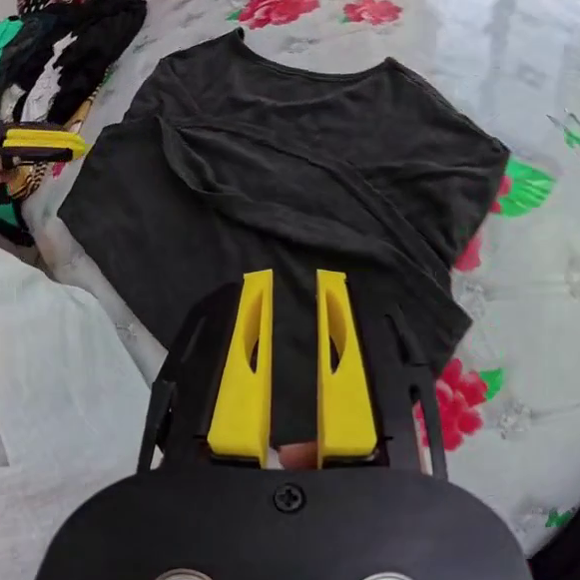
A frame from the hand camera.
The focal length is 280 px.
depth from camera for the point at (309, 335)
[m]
Roughly 0.246 m.

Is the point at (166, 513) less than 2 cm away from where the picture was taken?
Nope.

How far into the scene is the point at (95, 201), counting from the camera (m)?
Roughly 0.361 m.

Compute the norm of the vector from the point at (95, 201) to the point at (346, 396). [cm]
Roughly 46.4 cm.

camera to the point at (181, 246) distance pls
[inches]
Roughly 11.7 in.

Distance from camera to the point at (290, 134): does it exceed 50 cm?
Nope.

